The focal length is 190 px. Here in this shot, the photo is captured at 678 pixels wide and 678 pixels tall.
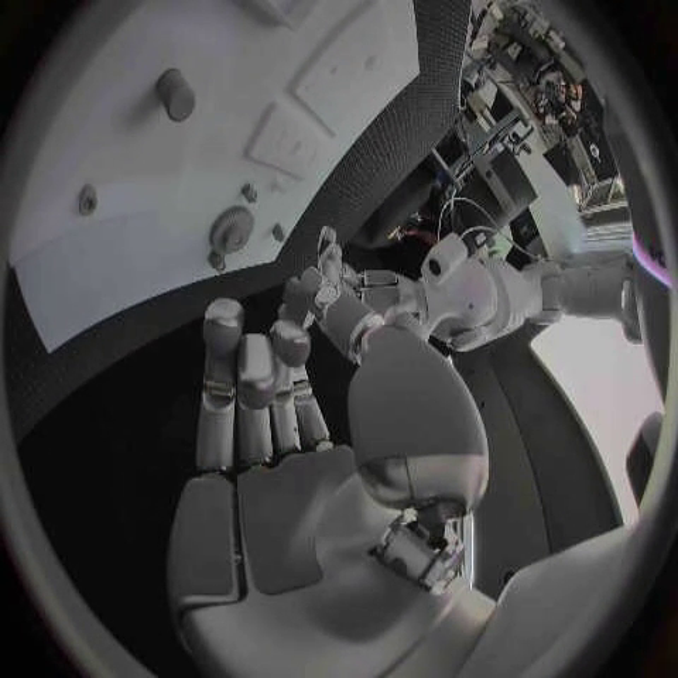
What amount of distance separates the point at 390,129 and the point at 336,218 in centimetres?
22.0

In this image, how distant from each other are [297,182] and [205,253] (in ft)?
0.489

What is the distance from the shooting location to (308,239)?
431 mm

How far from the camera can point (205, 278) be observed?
0.794ft

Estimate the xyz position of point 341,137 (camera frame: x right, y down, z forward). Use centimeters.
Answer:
(1.0, -22.4, 20.9)

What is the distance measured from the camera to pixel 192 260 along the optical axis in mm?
193

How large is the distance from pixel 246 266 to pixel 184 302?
11.8 cm

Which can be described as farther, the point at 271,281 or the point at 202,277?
the point at 271,281

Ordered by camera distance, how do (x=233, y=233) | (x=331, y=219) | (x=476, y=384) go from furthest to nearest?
(x=476, y=384), (x=331, y=219), (x=233, y=233)

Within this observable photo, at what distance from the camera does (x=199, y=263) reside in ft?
0.679

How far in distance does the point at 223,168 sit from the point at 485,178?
1272mm

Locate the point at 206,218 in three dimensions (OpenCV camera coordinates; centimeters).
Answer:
(-13.9, -10.6, 16.6)

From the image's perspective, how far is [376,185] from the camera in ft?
1.430

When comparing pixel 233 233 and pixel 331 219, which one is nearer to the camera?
pixel 233 233

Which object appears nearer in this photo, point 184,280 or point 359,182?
point 184,280

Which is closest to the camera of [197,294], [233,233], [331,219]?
[233,233]

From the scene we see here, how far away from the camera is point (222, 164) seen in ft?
0.433

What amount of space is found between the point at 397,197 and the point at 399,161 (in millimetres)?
886

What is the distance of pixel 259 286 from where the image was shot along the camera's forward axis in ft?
1.389

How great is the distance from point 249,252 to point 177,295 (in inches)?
4.97

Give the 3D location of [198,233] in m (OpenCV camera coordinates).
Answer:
(-0.154, -0.095, 0.171)

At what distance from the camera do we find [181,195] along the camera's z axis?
12.1 cm

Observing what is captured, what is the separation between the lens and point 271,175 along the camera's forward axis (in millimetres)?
191
